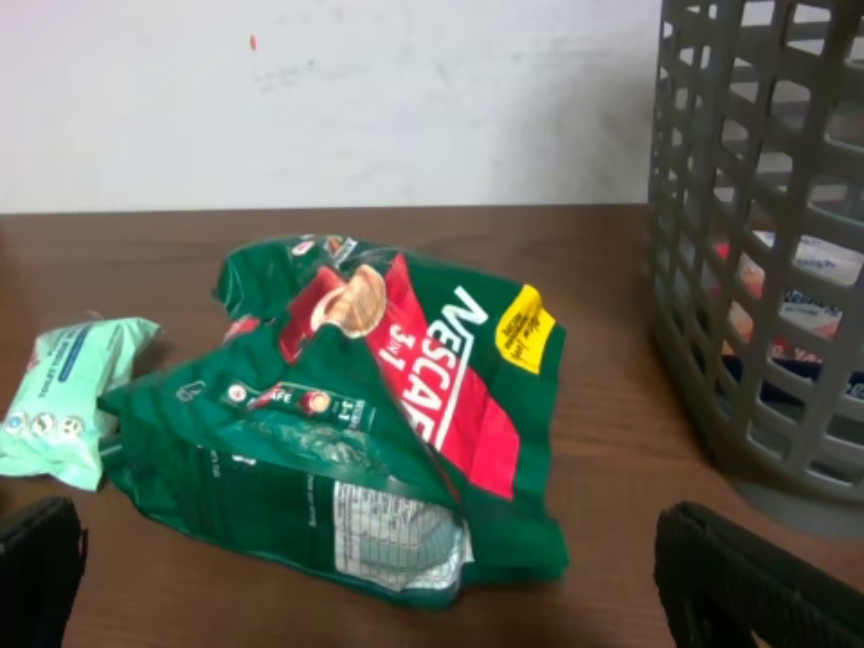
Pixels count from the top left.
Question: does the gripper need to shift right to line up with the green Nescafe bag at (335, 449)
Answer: No.

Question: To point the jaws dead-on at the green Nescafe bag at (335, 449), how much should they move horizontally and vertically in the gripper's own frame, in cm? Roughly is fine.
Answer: Move 1 centimeter to the left and 7 centimeters down.

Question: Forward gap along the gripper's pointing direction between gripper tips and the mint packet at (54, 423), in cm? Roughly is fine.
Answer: I'd say 20 centimeters.

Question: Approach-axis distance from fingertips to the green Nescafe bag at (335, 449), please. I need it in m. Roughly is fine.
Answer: Estimated 0.12 meters.

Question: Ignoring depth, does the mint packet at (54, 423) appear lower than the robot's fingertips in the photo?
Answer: No.

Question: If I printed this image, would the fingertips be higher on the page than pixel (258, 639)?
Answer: Yes.

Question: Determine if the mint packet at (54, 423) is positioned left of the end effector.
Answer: Yes.

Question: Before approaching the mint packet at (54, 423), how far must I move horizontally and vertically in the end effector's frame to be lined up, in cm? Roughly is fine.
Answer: In the gripper's frame, pointing the fingers straight at the mint packet at (54, 423) calls for a shift of 18 centimeters left and 12 centimeters down.

